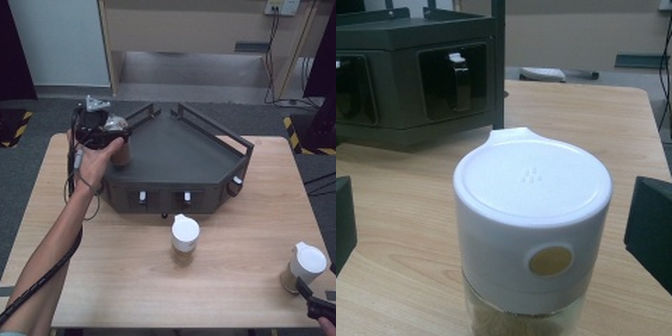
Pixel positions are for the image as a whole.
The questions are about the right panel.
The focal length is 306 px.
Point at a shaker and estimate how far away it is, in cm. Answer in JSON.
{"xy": [532, 231], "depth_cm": 8.8}
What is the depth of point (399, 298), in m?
0.200
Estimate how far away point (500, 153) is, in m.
0.119
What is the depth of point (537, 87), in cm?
57.4
